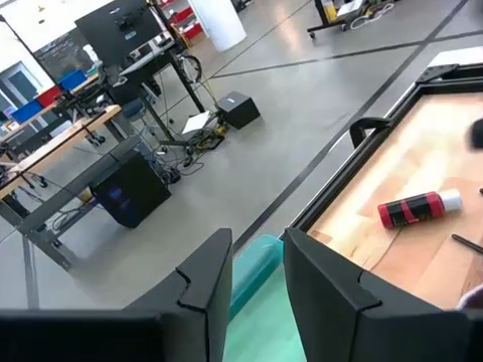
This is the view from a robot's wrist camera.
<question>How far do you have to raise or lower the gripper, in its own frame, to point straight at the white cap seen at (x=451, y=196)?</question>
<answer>down by 4.0 inches</answer>
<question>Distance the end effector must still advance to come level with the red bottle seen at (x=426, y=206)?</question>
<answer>approx. 11.5 inches</answer>
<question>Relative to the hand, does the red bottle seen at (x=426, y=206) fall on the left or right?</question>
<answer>right</answer>
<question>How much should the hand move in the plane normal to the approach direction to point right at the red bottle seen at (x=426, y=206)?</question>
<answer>right by 9.7 inches, down by 4.6 inches</answer>
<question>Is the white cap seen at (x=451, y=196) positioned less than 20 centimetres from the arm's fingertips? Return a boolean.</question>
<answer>false</answer>
